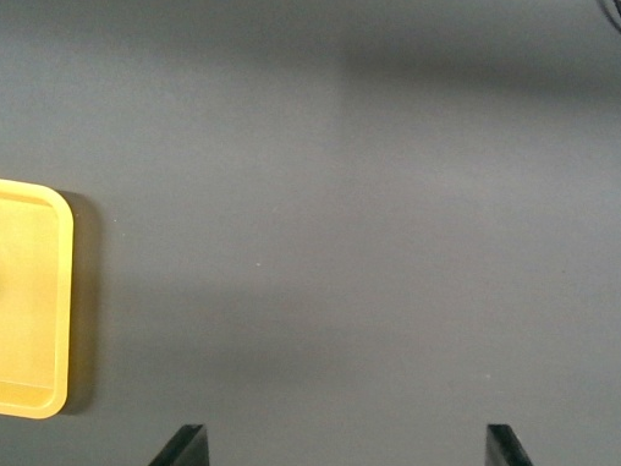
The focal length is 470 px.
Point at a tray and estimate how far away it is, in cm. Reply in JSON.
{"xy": [21, 218], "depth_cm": 51.7}
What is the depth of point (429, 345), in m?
0.540
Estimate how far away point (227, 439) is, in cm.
56.5
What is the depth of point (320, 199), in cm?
51.4
